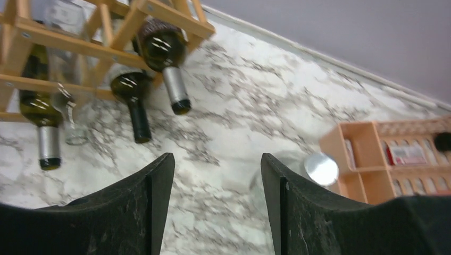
[request] Say whether the arm needs to shift left or right to align with the wine bottle at pixel x=160, y=35. Reply in plain English.
[reply] The side of the gripper that the wine bottle at pixel x=160, y=35 is on is the left.
[request] In this wrist-cam shot, is the wine rack at pixel x=24, y=33 on the left or the right side of the fingers? Reply in plain English.
[reply] For alignment with the wine rack at pixel x=24, y=33, the direction of travel is left.
[request] Forward gap along the gripper's axis between gripper tips and the wine bottle at pixel x=160, y=35? Reply in plain English.
[reply] The forward offset of the wine bottle at pixel x=160, y=35 from the gripper's fingertips along the approach axis is 9.7 in.
